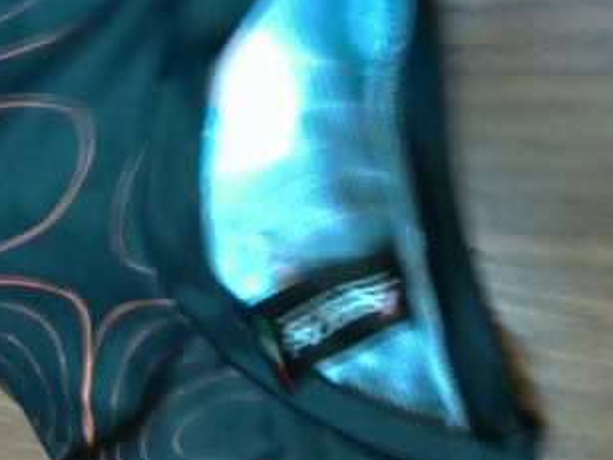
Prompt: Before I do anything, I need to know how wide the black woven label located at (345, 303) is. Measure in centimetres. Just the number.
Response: 3.0

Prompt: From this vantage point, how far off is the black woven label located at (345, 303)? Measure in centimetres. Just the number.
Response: 21.6

